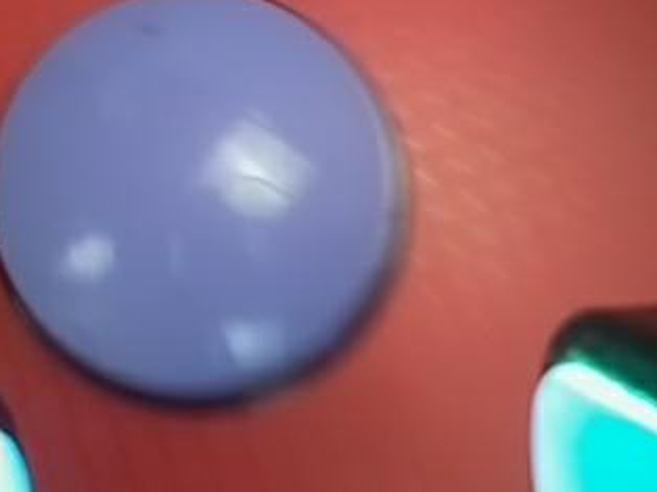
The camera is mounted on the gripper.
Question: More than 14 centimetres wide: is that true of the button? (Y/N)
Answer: N

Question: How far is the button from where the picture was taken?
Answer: 11.7 centimetres

